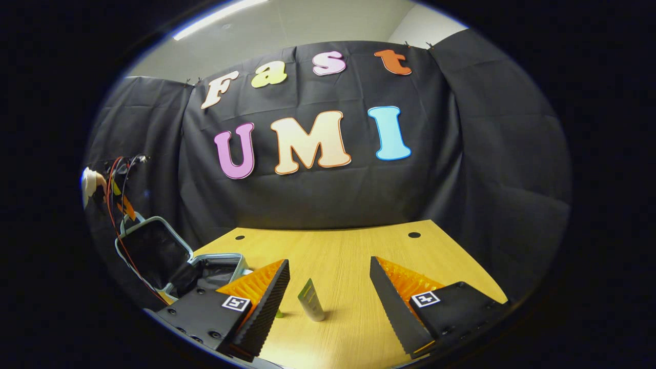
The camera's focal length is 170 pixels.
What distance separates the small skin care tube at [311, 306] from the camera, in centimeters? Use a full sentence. The distance from the camera to the small skin care tube at [311, 306] is 22.9 centimeters.
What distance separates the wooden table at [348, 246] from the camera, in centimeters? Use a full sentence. The distance from the camera to the wooden table at [348, 246] is 61.3 centimeters.
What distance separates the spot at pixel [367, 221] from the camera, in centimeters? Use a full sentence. The distance from the camera to the spot at pixel [367, 221] is 77.0 centimeters.
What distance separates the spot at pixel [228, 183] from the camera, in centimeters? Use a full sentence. The distance from the camera to the spot at pixel [228, 183] is 80.8 centimeters.
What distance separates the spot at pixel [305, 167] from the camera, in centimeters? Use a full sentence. The distance from the camera to the spot at pixel [305, 167] is 76.9 centimeters.
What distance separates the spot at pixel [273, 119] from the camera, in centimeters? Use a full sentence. The distance from the camera to the spot at pixel [273, 119] is 77.5 centimeters.
